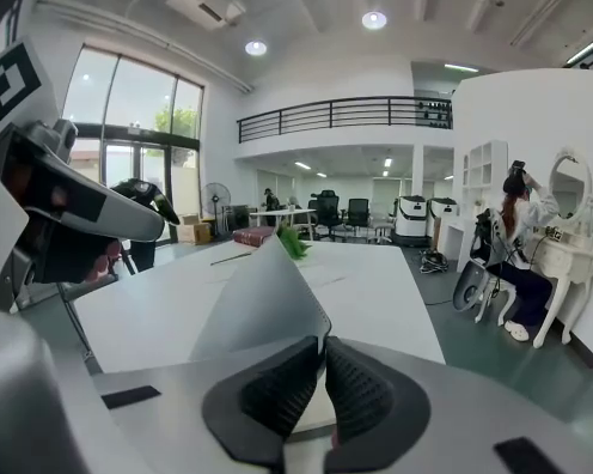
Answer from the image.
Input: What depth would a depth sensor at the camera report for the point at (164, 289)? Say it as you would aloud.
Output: thirty-six centimetres
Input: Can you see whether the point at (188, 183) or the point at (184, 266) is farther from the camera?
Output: the point at (188, 183)
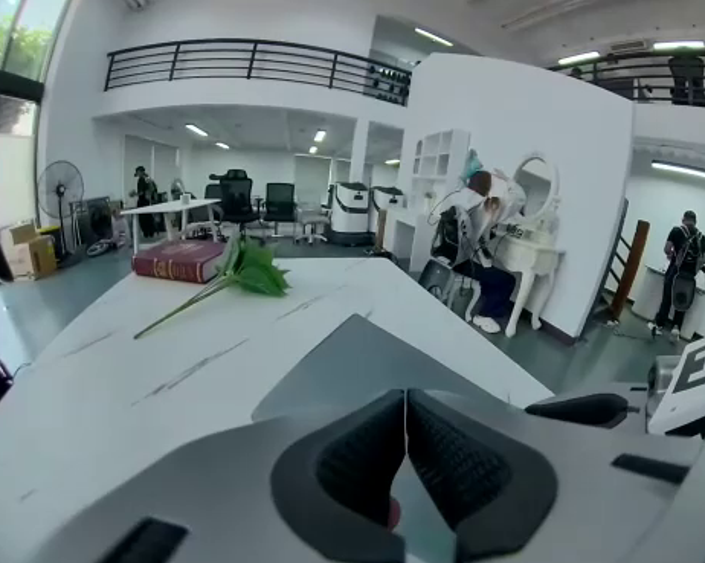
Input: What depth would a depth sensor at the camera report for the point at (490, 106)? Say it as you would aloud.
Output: one hundred ninety-nine centimetres
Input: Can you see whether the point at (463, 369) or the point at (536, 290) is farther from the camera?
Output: the point at (536, 290)
